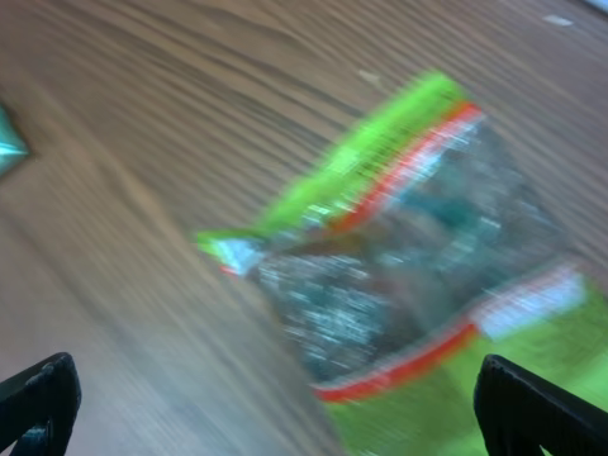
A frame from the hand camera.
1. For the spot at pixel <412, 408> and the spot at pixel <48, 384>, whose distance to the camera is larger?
The spot at pixel <412, 408>.
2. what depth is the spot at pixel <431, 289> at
20.9 cm.
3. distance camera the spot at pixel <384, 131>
21.7 cm.
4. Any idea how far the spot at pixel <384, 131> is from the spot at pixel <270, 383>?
14.7 cm.
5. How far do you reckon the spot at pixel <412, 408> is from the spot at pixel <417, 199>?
10.4 cm.
